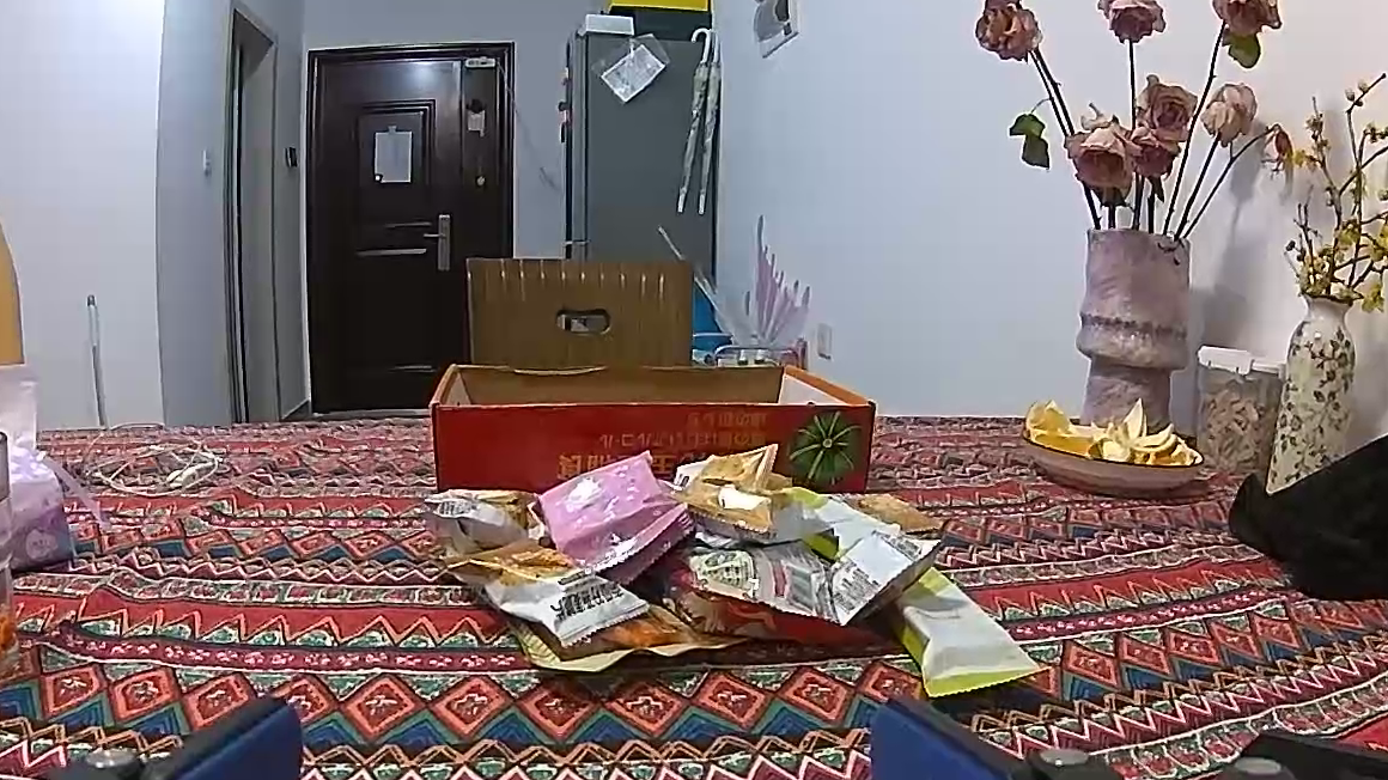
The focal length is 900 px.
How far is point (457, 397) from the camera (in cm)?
78.0
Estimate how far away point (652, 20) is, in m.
3.164
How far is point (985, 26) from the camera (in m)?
0.786
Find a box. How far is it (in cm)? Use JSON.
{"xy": [533, 431], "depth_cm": 63.2}
